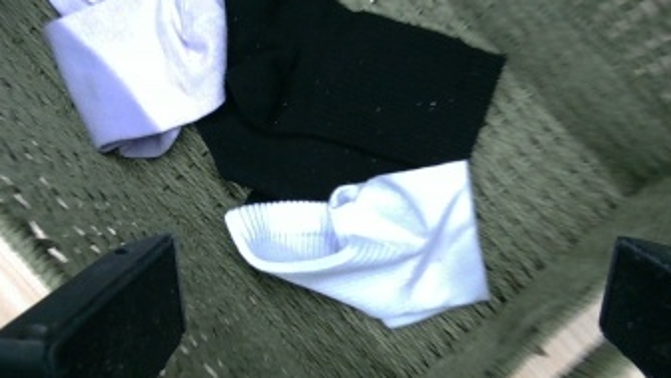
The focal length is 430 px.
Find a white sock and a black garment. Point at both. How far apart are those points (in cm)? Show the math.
White sock: pixel (379, 247), depth ≈ 20.9 cm
Black garment: pixel (361, 90), depth ≈ 24.1 cm
Offset across the image ≈ 8.6 cm
Depth offset = 24.1 - 20.9 = 3.2 cm
Distance = √(offset across the image² + depth offset²) = √(8.6² + 3.2²) = 9.2 cm
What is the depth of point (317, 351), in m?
0.26
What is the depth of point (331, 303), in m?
0.25
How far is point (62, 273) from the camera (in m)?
0.14
